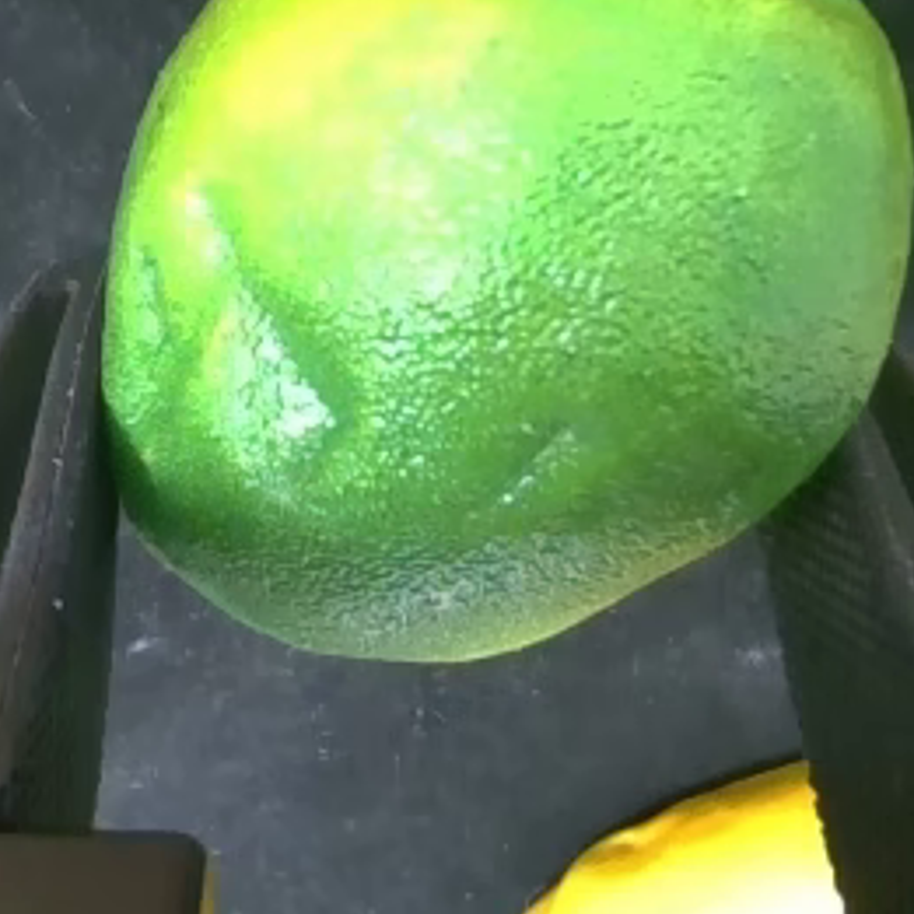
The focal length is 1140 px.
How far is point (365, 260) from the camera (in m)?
0.08
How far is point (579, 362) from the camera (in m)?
0.08
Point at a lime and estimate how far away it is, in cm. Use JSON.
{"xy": [502, 229], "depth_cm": 8.0}
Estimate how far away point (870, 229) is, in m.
0.09
